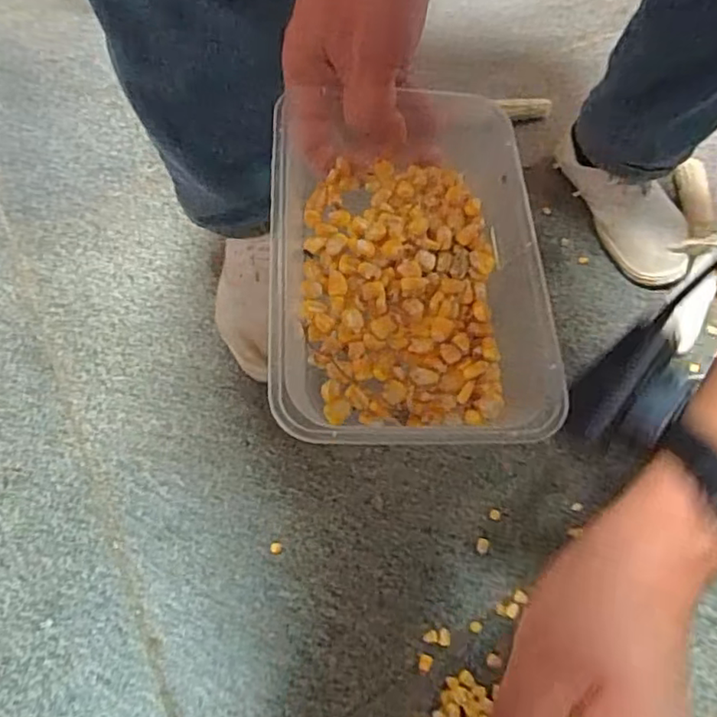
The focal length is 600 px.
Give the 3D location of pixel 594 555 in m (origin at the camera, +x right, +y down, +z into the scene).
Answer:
(0.094, 0.078, 0.249)

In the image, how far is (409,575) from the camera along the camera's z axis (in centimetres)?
48.6

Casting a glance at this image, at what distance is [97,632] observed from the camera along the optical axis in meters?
0.461

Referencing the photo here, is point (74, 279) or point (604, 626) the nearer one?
point (604, 626)

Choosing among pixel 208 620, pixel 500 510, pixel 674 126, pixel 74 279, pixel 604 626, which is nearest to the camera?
pixel 604 626

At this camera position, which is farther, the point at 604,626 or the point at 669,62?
the point at 669,62

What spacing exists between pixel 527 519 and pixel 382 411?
0.319 metres

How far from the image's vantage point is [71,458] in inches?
21.13

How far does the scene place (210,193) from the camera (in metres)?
0.508

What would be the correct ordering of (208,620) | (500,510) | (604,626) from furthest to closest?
(500,510), (208,620), (604,626)

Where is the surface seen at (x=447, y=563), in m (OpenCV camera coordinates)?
(0.070, 0.161, 0.491)

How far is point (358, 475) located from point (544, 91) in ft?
2.199

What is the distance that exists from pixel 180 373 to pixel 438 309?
39.1cm

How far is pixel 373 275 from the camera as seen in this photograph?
25.8 centimetres

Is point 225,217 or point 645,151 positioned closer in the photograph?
point 225,217

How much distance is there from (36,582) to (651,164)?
687 mm

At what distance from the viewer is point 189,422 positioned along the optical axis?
55.8 centimetres

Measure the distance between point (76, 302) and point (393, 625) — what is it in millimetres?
448

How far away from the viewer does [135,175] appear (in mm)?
758

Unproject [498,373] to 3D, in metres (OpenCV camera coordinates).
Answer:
(0.058, 0.006, 0.251)

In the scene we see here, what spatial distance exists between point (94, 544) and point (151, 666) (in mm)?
107

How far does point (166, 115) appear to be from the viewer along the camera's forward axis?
0.439 metres

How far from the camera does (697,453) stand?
26.0 cm
